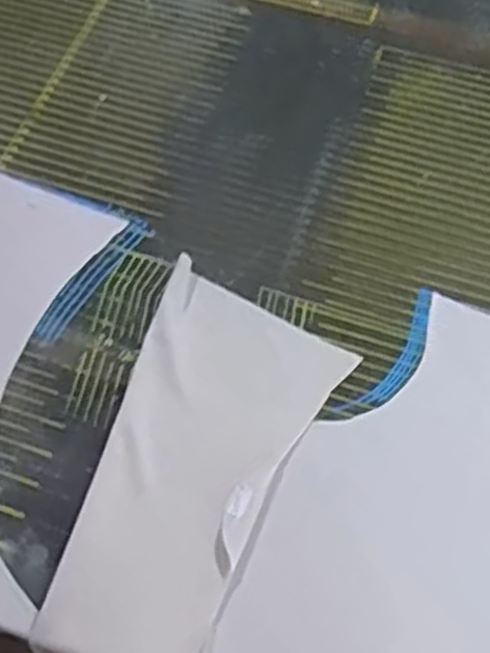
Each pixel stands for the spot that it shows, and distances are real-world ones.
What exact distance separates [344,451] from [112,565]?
0.161 meters

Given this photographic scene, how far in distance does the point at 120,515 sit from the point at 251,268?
19.8cm

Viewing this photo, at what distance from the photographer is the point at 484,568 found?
19.78 inches

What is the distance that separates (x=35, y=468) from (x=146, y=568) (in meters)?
0.093

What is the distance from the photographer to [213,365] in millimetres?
536

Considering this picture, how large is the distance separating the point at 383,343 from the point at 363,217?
10.7 cm

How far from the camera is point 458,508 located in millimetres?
518

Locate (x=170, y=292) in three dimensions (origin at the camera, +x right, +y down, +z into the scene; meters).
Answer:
(-0.053, -0.024, 0.564)

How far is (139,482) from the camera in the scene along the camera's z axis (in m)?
0.496

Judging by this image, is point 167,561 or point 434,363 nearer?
point 167,561

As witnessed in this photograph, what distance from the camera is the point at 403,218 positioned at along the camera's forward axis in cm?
61.2

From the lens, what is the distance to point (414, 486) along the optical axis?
521 millimetres

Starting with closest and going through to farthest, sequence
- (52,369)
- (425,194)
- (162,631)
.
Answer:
(162,631), (52,369), (425,194)

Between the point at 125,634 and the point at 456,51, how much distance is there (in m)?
0.548

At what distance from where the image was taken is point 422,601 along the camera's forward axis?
1.618ft

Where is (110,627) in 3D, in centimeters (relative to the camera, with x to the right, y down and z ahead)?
(-7.7, 17.1, 46.3)

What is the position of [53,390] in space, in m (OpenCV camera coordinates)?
(-0.127, 0.042, 0.526)

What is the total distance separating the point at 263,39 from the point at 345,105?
0.340 feet

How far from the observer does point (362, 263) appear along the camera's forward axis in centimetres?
58.8

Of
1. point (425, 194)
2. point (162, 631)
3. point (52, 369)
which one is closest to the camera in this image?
point (162, 631)

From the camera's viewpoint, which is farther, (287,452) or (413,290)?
(413,290)

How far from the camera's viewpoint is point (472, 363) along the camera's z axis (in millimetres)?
554

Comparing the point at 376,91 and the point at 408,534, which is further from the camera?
the point at 376,91
